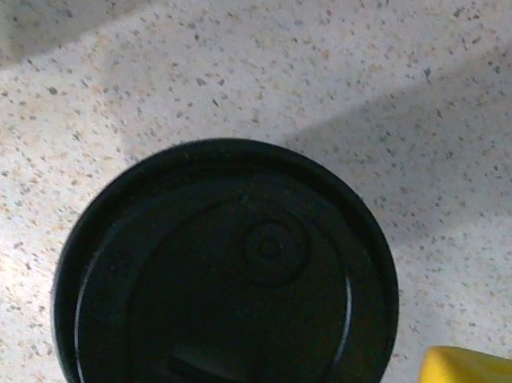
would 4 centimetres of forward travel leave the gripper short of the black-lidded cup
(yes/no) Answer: No
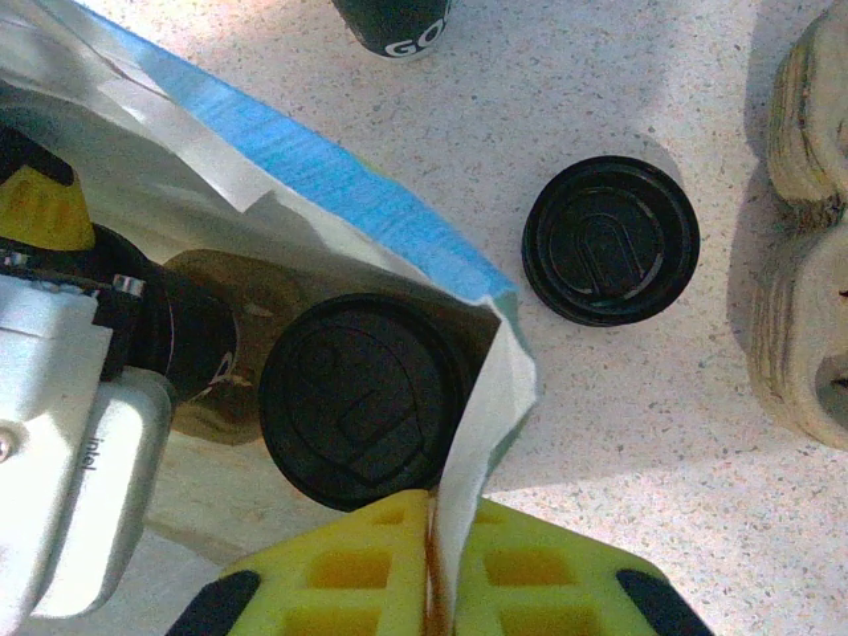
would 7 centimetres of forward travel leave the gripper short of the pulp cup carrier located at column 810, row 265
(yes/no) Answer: Yes
